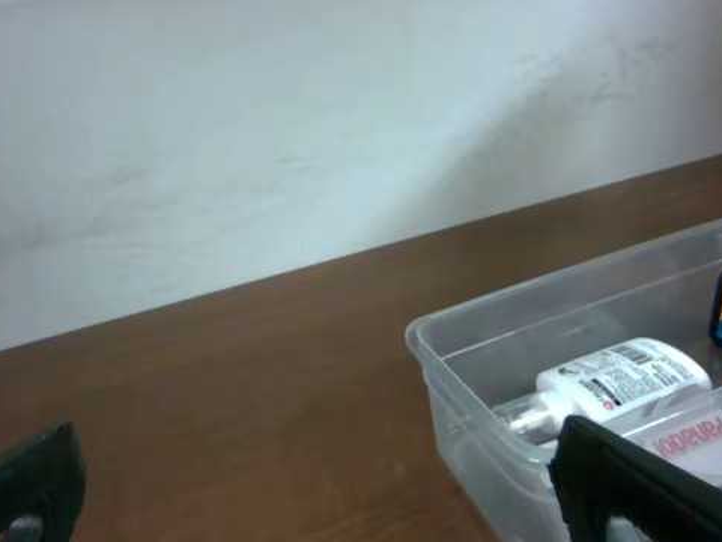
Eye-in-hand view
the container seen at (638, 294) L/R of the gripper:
Right
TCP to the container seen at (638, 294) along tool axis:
25.8 centimeters
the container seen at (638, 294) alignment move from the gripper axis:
Right: 24.3 centimeters / down: 10.8 centimeters
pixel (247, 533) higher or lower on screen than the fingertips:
Lower
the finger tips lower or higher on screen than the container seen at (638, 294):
Lower
